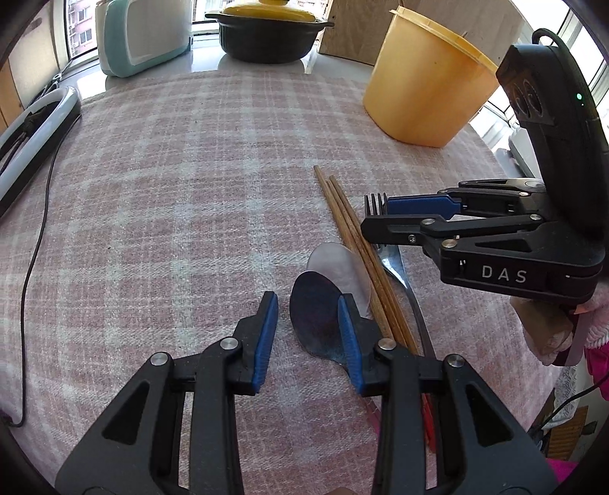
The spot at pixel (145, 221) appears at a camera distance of 5 inches.
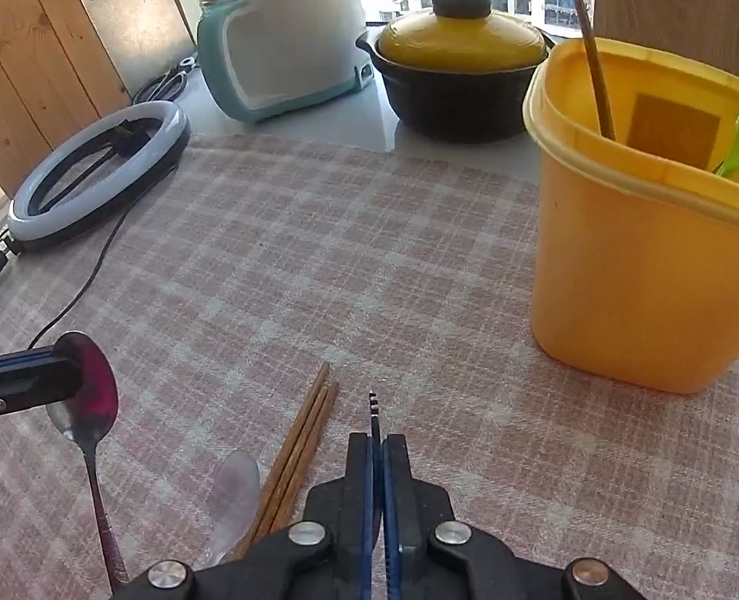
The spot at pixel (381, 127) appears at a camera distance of 16 inches.
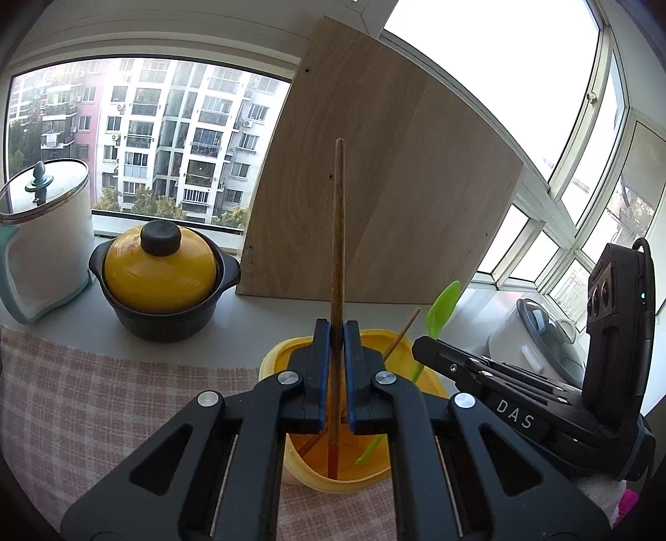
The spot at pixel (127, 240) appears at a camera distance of 9 inches.
